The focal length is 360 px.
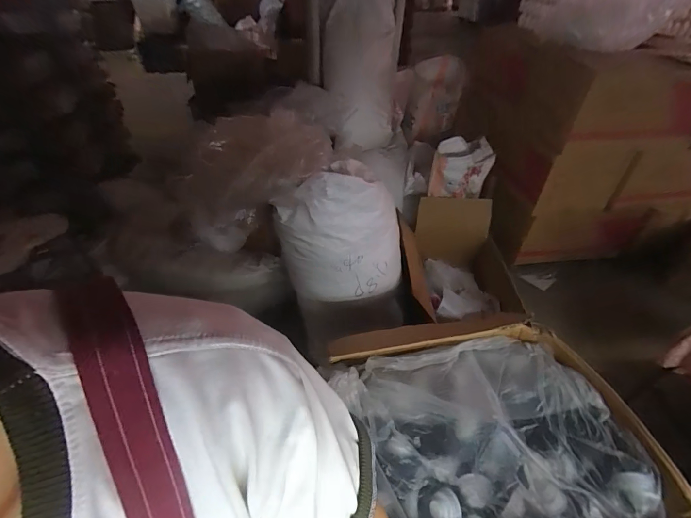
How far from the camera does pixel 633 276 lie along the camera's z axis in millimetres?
1799

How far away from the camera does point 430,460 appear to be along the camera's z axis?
75.5cm

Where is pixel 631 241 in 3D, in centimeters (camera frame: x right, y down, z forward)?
(141.7, -8.7, 180.1)

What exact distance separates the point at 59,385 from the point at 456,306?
1.72 m

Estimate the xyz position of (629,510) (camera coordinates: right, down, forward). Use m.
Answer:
(0.515, 0.456, 0.650)

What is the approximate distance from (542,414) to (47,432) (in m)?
0.90

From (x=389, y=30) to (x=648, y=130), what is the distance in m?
1.18

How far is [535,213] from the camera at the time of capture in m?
1.75

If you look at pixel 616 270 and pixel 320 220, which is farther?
pixel 616 270

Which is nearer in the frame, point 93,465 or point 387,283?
point 93,465

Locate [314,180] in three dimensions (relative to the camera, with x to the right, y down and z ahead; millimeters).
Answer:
(-92, -233, 1089)

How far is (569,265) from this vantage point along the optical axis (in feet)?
6.39

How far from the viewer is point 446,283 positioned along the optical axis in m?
1.81

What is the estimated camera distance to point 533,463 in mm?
701

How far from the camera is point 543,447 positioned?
2.454 feet

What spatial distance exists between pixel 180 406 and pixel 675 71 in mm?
1955

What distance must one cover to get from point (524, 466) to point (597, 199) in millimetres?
1442

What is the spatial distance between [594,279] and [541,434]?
1.44 m

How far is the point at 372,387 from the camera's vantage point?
2.926 ft

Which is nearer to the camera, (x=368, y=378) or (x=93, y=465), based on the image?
(x=93, y=465)

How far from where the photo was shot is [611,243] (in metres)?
1.82

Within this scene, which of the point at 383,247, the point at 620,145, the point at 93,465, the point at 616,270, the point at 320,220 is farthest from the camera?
the point at 616,270

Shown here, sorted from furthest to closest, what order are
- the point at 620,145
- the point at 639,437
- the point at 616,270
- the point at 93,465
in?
the point at 616,270 → the point at 620,145 → the point at 639,437 → the point at 93,465
